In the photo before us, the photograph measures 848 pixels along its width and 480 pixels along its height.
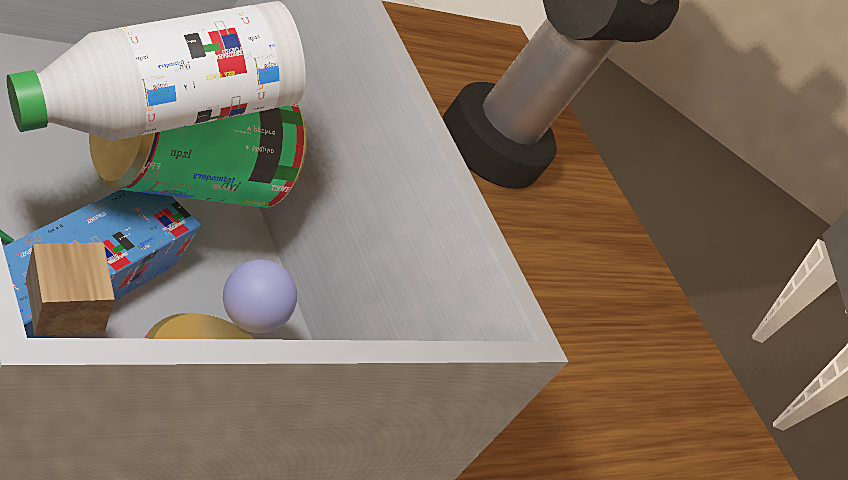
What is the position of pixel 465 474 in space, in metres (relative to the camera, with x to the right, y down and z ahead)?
(0.026, 0.148, 0.859)

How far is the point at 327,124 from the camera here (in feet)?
2.825

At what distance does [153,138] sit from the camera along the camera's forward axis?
2.469 ft

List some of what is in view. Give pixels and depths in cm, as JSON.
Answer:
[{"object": "bottle", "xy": [167, 74], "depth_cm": 70.1}]

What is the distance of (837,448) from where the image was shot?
2.708 m

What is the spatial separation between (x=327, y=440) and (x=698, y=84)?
2754 millimetres

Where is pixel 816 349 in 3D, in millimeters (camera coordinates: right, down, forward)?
(842, 235, 2923)

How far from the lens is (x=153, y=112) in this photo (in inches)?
27.76

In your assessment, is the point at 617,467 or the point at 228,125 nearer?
the point at 228,125

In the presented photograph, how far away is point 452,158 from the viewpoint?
0.770 metres

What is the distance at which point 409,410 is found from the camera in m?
0.676

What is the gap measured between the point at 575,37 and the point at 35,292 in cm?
47.4

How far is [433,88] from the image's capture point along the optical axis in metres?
1.145

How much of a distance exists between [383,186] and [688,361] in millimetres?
374

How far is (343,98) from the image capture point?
0.849 m

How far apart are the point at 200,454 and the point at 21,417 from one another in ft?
0.343

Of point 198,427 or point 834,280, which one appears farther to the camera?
point 834,280

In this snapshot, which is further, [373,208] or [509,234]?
[509,234]
